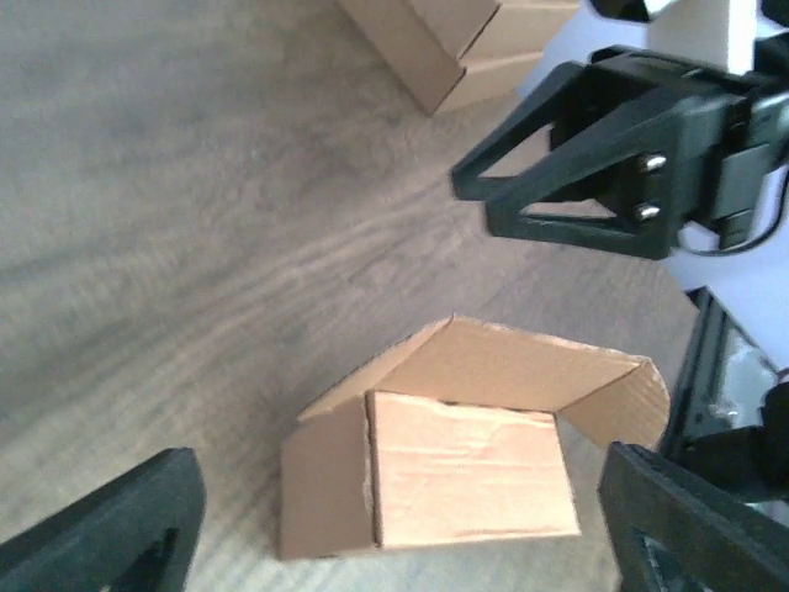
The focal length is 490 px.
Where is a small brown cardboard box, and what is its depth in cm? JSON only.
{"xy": [432, 449], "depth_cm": 20.0}
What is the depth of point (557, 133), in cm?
23.1
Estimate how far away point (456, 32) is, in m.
0.442
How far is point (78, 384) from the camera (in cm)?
23.3
